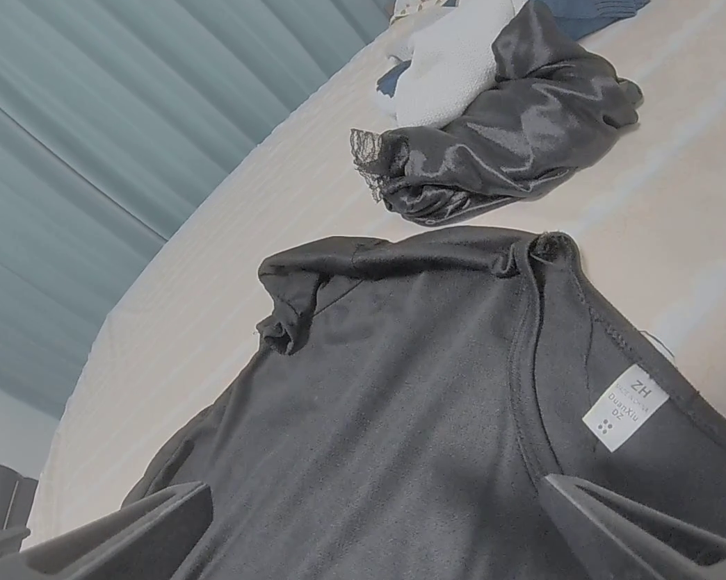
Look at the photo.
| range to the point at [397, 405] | 18.4 centimeters |
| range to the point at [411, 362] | 19.5 centimeters |
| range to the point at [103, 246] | 144.4 centimeters |
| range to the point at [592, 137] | 18.8 centimeters |
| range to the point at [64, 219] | 132.3 centimeters |
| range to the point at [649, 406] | 11.1 centimeters |
